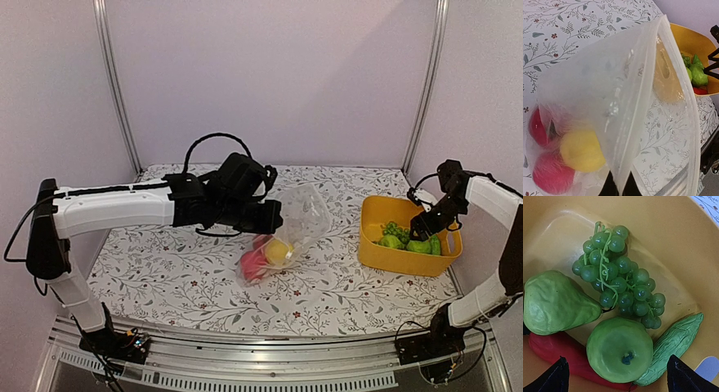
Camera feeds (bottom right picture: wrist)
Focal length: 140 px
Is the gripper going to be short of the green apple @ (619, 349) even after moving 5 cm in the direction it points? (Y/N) N
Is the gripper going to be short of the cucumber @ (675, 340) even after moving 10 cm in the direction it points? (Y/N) N
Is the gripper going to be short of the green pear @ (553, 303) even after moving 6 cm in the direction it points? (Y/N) N
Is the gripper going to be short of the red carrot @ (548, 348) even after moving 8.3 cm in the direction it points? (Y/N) N
